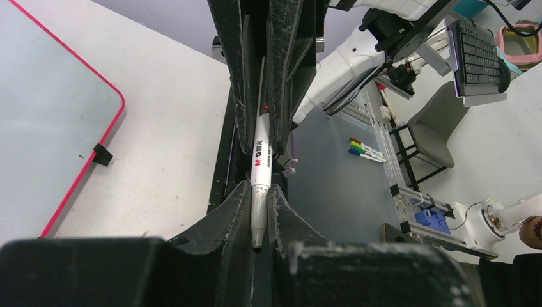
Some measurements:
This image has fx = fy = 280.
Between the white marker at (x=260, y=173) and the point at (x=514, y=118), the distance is 2.537 m.
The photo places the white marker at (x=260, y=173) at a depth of 0.134 m.
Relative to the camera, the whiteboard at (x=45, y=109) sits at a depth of 0.375 m.
